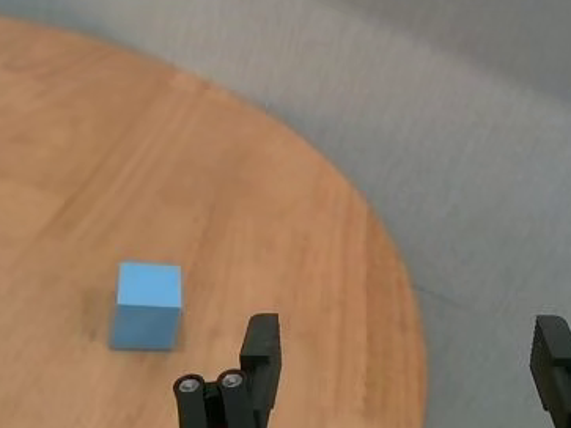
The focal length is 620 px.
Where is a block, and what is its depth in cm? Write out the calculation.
Pixel: (148, 313)
Endpoints: (143, 349), (149, 265)
Size in pixels = √((149 − 143)² + (349 − 265)²) = 84 px
Physical size ≈ 4.0 cm
Depth = focal length × physical size / size in pixels = 620 × 4.0 / 84 = 29.5 cm
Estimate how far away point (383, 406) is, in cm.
32.6
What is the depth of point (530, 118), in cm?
52.6
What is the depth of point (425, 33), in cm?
52.2
